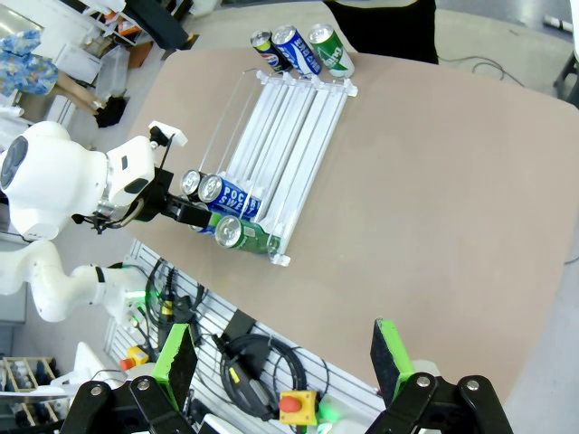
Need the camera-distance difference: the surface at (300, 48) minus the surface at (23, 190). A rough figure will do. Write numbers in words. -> twenty-nine centimetres
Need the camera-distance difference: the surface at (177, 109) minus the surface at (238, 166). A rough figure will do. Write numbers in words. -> sixteen centimetres
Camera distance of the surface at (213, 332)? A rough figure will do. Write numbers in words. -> eighty-five centimetres
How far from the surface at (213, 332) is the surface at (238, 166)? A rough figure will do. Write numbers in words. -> forty-five centimetres
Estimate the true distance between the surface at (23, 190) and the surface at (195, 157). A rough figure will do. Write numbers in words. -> fifty-two centimetres
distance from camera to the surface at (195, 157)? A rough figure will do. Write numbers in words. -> seventy-nine centimetres
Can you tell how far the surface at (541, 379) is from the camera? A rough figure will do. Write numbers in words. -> ninety-one centimetres
